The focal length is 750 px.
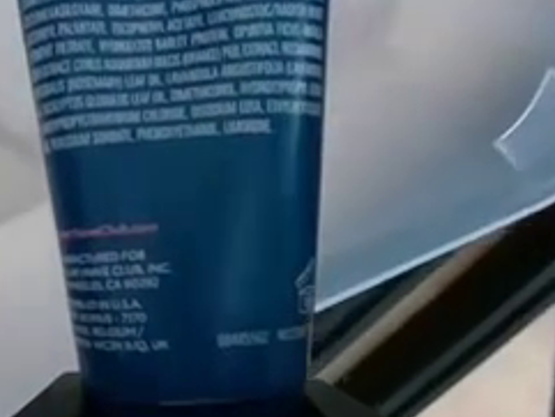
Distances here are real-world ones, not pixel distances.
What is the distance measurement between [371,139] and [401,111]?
0.010 m

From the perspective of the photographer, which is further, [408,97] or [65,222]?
[408,97]

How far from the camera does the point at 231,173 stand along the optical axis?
0.080 metres

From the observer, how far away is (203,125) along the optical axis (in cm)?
7.9

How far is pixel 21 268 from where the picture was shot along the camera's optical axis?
190 millimetres

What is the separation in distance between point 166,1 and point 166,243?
2.5 centimetres

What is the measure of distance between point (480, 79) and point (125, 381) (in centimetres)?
16.3

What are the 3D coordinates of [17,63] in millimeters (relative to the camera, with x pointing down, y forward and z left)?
(-33, 163, 58)

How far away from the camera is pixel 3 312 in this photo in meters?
0.195

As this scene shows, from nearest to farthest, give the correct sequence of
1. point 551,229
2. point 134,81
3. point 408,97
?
point 134,81
point 408,97
point 551,229

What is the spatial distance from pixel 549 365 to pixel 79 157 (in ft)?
0.859

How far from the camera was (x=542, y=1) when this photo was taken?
21.1 cm

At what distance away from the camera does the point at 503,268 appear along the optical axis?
0.859ft

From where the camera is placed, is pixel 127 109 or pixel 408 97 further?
pixel 408 97

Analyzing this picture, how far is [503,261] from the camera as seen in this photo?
26.2 centimetres

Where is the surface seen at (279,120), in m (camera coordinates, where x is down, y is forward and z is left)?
(-0.009, 0.080, 0.000)

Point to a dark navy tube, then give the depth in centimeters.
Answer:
(178, 137), 7.9 centimeters

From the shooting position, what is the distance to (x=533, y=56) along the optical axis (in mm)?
218
